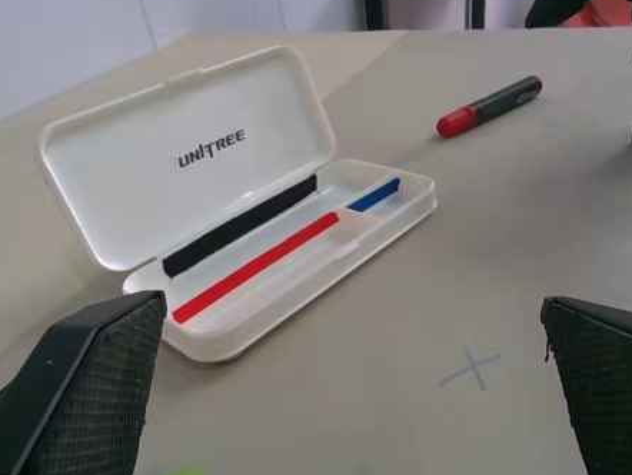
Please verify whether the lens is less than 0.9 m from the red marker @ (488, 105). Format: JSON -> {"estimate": true}
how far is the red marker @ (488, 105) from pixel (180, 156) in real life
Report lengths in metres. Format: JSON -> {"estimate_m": 0.270}
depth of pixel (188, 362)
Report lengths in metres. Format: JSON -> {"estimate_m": 0.280}
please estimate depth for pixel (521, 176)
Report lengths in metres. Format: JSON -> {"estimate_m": 0.394}
